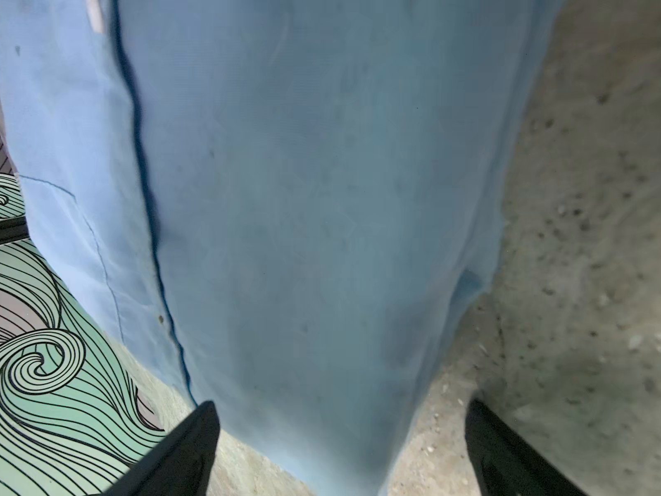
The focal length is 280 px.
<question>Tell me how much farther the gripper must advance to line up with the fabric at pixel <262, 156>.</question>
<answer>approx. 16mm</answer>
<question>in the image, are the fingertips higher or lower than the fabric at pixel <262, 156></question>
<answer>lower</answer>
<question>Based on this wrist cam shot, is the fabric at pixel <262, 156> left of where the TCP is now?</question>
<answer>yes</answer>
